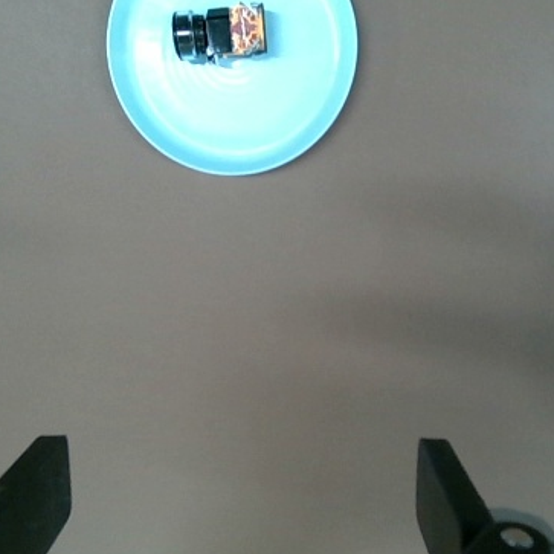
Input: Does the switch at column 219, row 32 lie left or right of the jaws? Use a full sentence.
Output: With the gripper as reference, the switch at column 219, row 32 sits to the left.
Input: Compute the up-down displacement of the switch at column 219, row 32 from the gripper's pointing axis in the gripper's frame. Use a full sentence.
Output: Measured in the wrist cam image, the switch at column 219, row 32's vertical distance from the end effector's aim line is 7.6 inches up.
Input: Distance the end effector must still advance to draw level with the switch at column 219, row 32? Use a full sentence.
Output: Projected onto the approach axis, the distance from the fingertips to the switch at column 219, row 32 comes to 10.8 inches.
